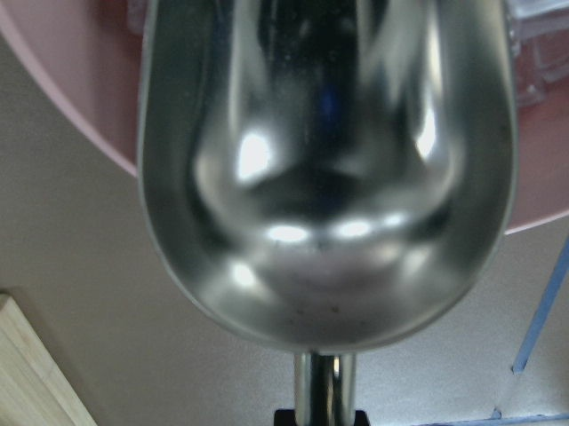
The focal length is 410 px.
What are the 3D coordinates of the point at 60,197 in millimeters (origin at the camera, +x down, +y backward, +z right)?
(-8, -219, -120)

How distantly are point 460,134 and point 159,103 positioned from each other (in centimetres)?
7.8

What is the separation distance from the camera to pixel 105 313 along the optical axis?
10.53 inches

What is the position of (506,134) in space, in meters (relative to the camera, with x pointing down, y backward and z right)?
(-0.021, -0.114, 0.061)

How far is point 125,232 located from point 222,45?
16.7cm

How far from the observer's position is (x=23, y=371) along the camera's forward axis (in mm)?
269

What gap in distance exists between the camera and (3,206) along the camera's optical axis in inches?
8.65

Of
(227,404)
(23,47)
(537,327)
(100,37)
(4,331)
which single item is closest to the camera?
(23,47)

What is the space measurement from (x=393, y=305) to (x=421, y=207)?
2.7 centimetres

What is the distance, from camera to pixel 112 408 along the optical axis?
1.059 ft

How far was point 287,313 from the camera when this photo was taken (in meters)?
0.11

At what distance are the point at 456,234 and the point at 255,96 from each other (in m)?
0.06

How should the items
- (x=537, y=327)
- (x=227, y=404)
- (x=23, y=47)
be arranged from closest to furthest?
(x=23, y=47), (x=537, y=327), (x=227, y=404)

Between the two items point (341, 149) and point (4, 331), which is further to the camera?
point (4, 331)

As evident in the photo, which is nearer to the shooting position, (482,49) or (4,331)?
(482,49)

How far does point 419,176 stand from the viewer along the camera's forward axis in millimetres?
104

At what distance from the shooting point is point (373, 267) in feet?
0.34

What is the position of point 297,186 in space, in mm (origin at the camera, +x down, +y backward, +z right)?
(-6, -99, 3)

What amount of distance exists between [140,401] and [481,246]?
0.30 metres

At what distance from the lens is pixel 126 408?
32.4 cm

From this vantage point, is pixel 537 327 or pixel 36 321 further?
pixel 537 327

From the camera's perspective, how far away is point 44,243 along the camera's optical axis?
0.770ft
